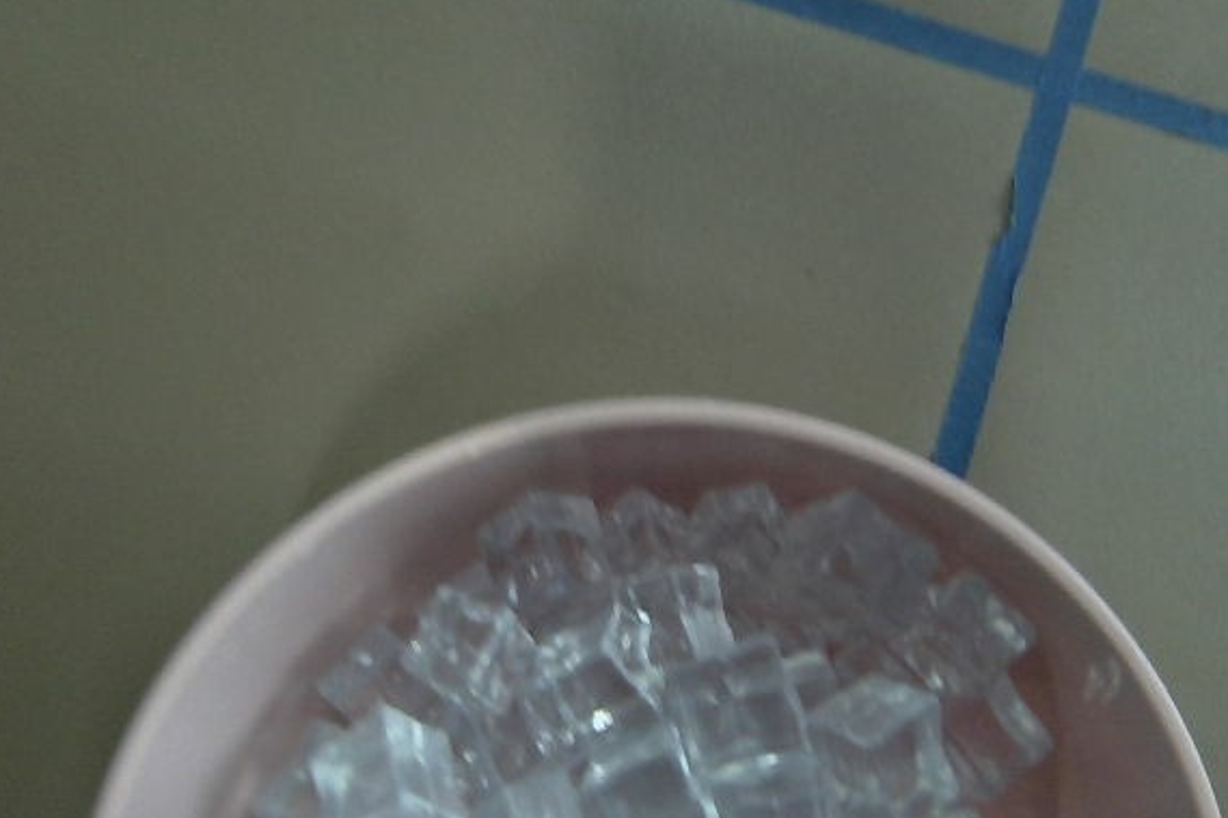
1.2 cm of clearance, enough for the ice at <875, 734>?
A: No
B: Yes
A
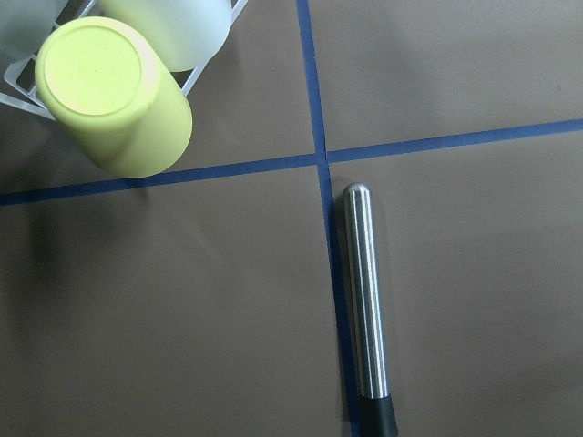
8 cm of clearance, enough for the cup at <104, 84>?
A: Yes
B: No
A
